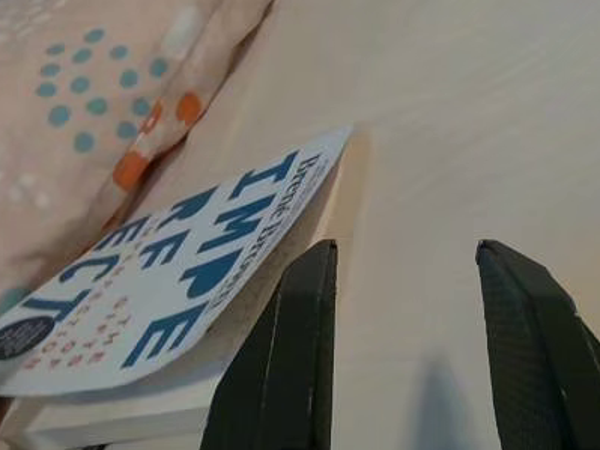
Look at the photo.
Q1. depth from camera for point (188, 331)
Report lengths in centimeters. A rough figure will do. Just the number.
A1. 23

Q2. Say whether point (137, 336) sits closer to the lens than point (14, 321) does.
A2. yes

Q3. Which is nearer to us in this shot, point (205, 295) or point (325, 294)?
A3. point (325, 294)

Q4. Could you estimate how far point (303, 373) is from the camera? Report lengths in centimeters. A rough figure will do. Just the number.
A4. 8

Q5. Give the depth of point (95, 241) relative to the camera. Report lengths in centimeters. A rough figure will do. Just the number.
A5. 42

